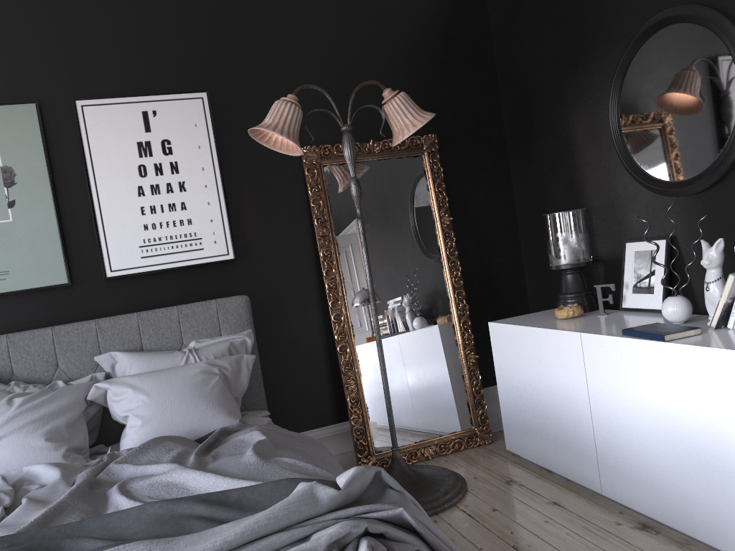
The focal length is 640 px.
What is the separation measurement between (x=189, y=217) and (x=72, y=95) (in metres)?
0.97

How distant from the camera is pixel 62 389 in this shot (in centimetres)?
330

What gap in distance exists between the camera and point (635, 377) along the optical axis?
9.42ft

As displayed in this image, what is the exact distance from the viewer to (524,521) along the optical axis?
317cm

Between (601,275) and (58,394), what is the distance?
318 cm

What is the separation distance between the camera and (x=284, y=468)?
2.47 metres

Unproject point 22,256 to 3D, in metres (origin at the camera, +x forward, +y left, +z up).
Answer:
(3.65, 1.98, 0.18)

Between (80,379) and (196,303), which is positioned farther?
(196,303)

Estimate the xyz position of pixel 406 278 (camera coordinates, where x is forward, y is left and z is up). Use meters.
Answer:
(4.35, -0.27, 0.07)

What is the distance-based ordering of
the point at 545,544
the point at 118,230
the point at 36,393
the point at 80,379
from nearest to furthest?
the point at 545,544 → the point at 36,393 → the point at 80,379 → the point at 118,230

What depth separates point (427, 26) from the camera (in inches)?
177

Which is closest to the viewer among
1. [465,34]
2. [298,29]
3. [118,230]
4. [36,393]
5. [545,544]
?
[545,544]

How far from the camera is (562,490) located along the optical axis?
11.4ft

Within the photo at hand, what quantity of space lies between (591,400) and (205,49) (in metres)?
3.10

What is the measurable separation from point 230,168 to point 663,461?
116 inches

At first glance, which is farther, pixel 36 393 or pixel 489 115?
pixel 489 115

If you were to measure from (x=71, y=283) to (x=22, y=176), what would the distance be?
0.66 meters

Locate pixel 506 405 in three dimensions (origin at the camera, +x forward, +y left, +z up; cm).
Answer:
(403, -88, -74)

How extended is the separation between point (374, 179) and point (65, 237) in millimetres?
1967

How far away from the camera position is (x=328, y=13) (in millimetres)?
4271

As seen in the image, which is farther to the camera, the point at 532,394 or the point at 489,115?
the point at 489,115

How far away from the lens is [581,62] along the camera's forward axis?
3.82m

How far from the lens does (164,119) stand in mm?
3890
